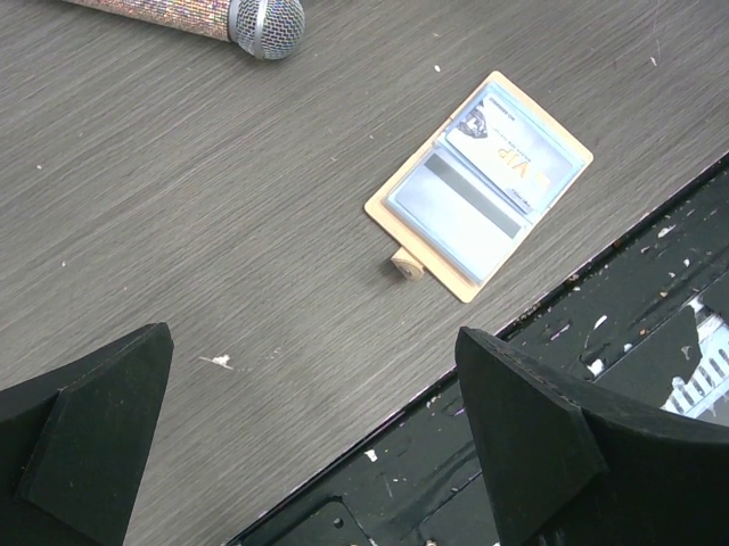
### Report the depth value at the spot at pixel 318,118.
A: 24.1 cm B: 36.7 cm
B: 36.7 cm

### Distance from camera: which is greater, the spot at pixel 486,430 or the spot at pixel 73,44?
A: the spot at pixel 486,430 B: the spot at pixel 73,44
B: the spot at pixel 73,44

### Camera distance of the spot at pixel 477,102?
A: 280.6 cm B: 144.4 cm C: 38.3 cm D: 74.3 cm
C: 38.3 cm

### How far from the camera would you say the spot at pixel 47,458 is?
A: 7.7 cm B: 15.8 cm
A: 7.7 cm

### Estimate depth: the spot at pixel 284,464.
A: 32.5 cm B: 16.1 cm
A: 32.5 cm

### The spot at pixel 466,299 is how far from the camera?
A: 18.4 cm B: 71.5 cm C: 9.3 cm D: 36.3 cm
D: 36.3 cm

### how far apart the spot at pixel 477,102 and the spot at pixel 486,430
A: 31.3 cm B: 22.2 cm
A: 31.3 cm

